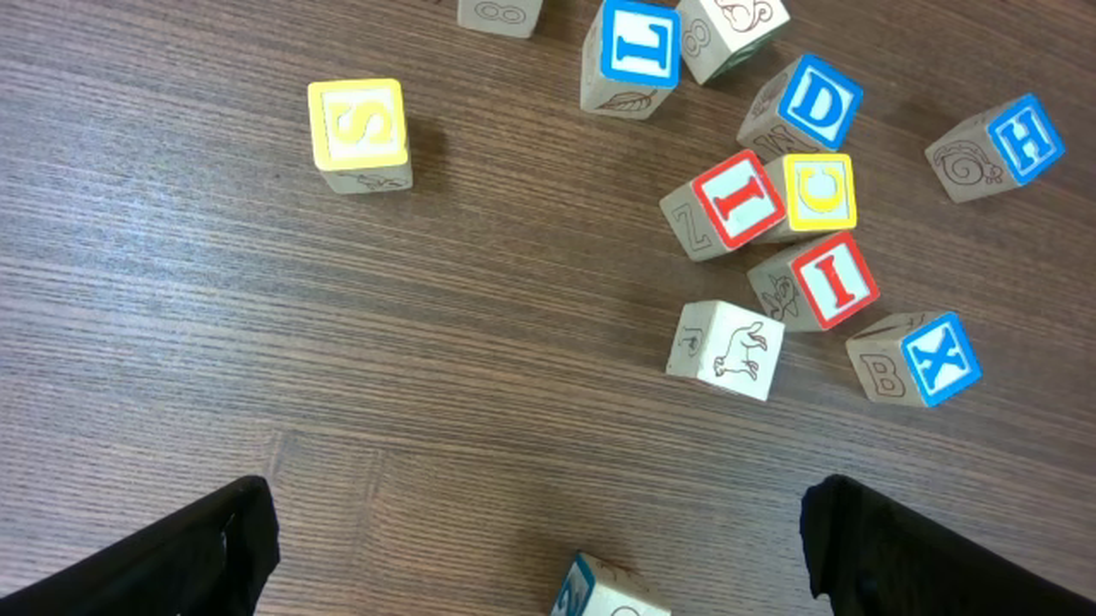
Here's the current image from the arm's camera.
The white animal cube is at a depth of 20 cm.
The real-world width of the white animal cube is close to 4 cm.
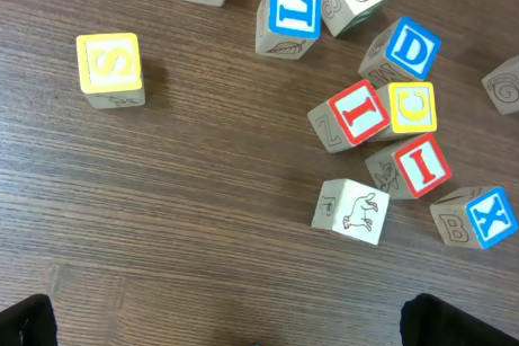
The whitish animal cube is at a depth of 20 cm.
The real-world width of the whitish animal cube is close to 4 cm.
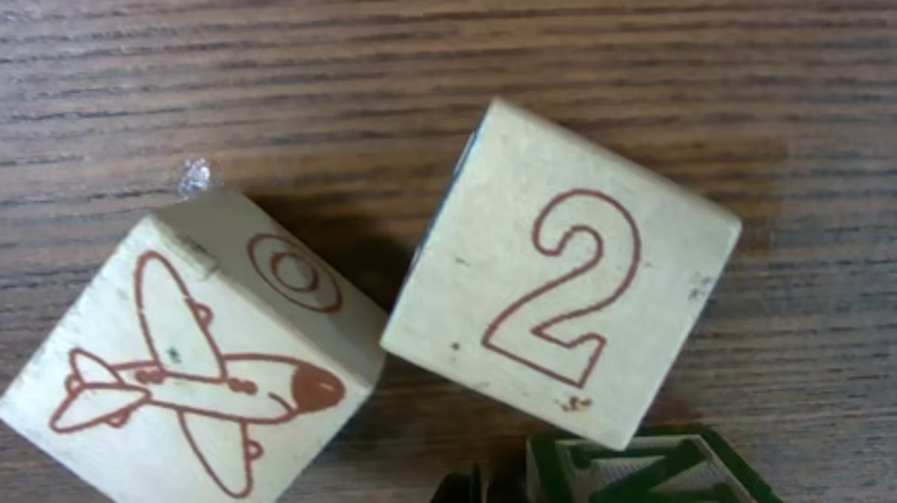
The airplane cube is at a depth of 7 cm.
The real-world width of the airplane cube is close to 3 cm.
